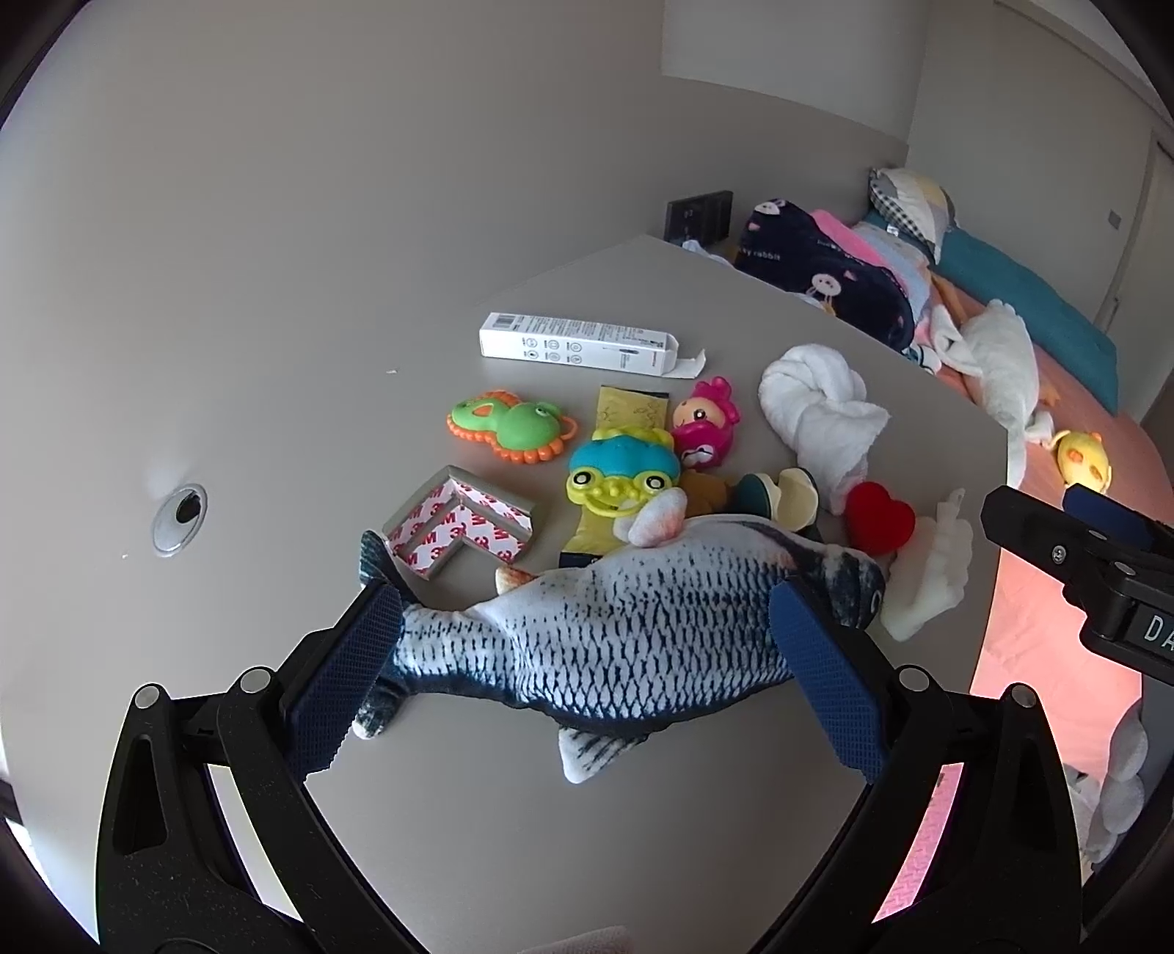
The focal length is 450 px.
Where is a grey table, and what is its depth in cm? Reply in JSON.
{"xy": [514, 845], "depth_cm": 13.9}
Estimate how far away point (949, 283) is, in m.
1.172
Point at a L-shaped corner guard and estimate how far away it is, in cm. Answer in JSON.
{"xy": [456, 529], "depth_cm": 22.7}
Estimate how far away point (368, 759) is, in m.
0.157
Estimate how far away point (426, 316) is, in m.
0.371
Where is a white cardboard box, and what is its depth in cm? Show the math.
Pixel: (573, 343)
Edge pixels: (589, 368), (594, 321)
Apparent size = √((594 - 589)² + (368 - 321)²) = 47 px
Actual size ≈ 3.6 cm
Depth = focal length · actual size / apparent size = 450 · 3.6 / 47 = 34.5 cm
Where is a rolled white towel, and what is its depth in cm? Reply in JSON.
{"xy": [815, 412], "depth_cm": 24.9}
